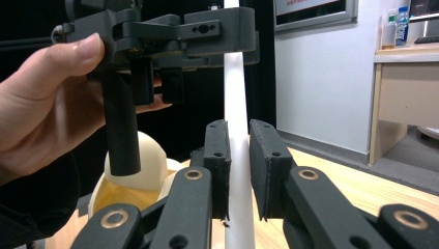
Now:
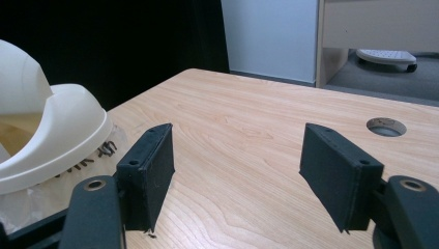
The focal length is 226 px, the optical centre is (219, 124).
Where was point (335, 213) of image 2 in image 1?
on the gripper
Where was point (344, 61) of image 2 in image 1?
[403, 134]
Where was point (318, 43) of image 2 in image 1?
[373, 115]
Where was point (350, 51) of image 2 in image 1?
[409, 125]
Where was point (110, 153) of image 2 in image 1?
hidden
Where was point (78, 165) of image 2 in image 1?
hidden
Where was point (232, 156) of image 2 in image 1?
hidden
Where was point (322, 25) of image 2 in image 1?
[378, 98]
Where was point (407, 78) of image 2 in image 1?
out of view
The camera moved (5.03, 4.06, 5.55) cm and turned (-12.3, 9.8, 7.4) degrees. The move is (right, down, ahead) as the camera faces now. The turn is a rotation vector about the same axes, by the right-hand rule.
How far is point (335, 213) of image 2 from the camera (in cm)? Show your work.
Same point in image 1: it moves with the camera, so can't triangulate
Estimated depth ≈ 7.7 cm
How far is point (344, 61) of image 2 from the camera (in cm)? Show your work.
Same point in image 1: (403, 134)
Lens distortion: small
Corrected for the turn = (403, 134) rotated by (12.3, -9.8, -7.4) degrees = (346, 67)
Disparity in y = 67 - 61 = 6 px, too small to triangulate
Estimated depth ≈ 181.8 cm
